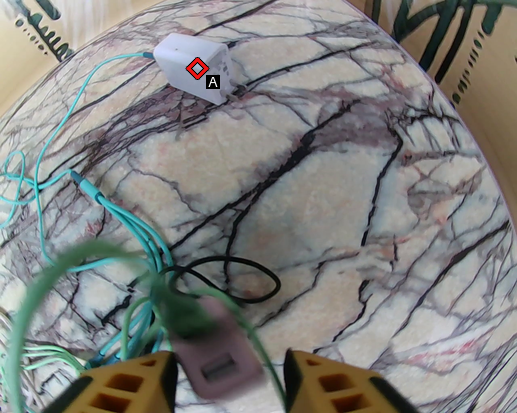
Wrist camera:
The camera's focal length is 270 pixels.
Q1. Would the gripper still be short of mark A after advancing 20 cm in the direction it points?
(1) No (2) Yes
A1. 1

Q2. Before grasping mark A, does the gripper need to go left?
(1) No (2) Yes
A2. 2

